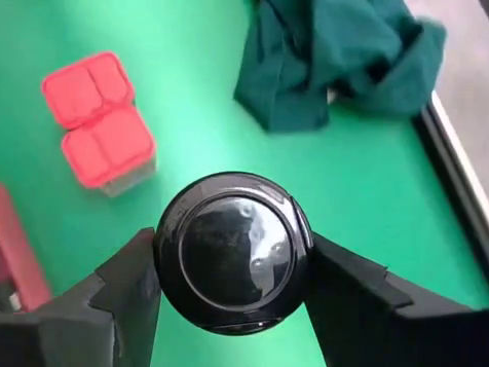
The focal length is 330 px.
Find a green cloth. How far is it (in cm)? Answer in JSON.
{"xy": [345, 46], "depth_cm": 31.4}
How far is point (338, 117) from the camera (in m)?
0.375
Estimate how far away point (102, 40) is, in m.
0.361
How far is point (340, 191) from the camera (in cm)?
36.3
